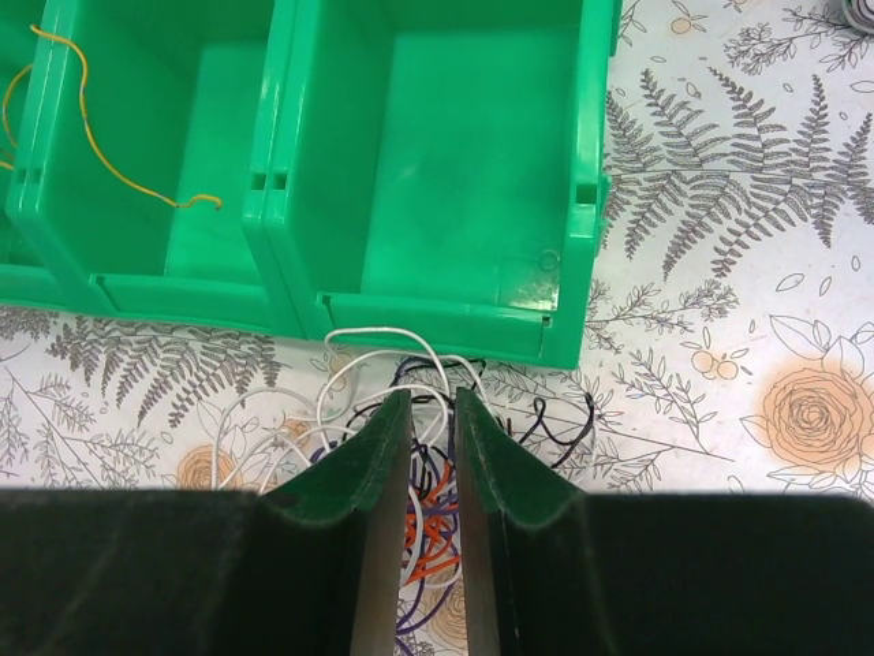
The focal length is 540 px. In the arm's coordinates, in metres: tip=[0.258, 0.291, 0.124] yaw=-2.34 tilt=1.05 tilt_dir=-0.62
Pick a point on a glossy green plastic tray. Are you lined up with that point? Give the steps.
Glossy green plastic tray: pixel (399, 151)
Spot straight below the gripper: (494, 409)
Gap right in the image ≈ -0.045 m
Gap up in the image ≈ 0.132 m
Image right, in the arm's axes = (cos(yaw), sin(yaw)) = (cos(-2.34), sin(-2.34)) = (-0.696, -0.718)
Image up, in the arm's axes = (-sin(yaw), cos(yaw)) = (0.718, -0.696)
Move = gap right × image right + gap up × image up = -0.045 × (-0.696, -0.718) + 0.132 × (0.718, -0.696) = (0.126, -0.060) m
Target = tip + move = (0.258, 0.291) + (0.126, -0.060) = (0.384, 0.231) m
Length of the move = √(0.126² + (-0.060)²) = 0.140 m
Lined up (within 0.02 m)? 0.140 ≥ 0.02, so no
